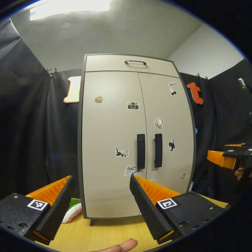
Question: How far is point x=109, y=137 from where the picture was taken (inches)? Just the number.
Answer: 16.0

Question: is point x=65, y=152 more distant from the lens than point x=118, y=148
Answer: yes

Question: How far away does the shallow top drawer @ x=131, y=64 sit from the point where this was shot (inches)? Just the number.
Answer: 19.6

